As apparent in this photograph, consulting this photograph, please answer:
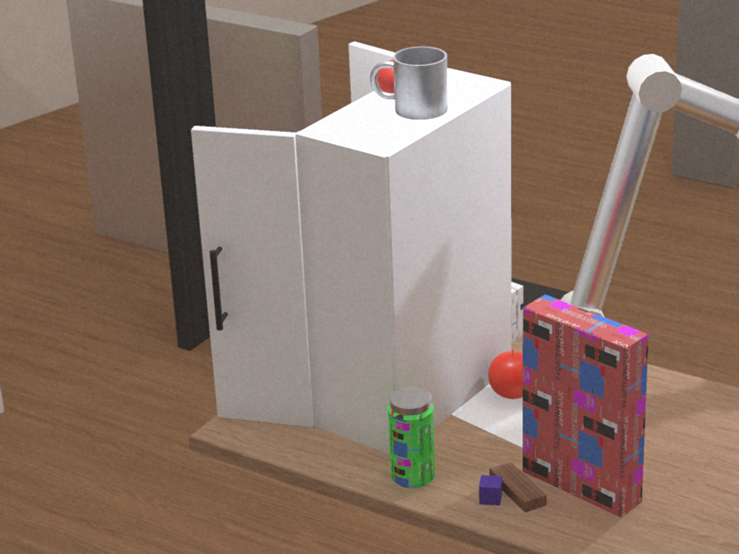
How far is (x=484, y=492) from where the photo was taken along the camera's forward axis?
2.620 metres

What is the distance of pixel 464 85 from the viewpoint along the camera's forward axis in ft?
9.009

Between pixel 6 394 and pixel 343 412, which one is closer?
pixel 343 412

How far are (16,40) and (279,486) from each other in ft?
8.661

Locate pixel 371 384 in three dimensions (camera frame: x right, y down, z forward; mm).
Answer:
(3, 164, 2719)

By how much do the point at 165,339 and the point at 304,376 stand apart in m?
2.261

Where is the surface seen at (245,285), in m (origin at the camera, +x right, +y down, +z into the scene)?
(-0.192, 0.013, 2.737)

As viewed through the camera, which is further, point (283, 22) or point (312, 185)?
point (283, 22)

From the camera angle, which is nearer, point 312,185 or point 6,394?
point 312,185

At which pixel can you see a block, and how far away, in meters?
[519, 487], 2.631 meters

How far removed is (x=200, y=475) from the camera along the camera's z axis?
4.386 metres

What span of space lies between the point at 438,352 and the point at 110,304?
2575 mm

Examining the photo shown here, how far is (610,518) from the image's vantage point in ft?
8.492

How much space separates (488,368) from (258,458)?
407mm

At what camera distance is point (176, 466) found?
4.427 metres

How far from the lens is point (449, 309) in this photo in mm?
2765

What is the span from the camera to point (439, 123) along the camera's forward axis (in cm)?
261.6

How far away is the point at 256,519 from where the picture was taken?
13.820 ft

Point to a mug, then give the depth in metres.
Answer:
(416, 83), 2.603 metres
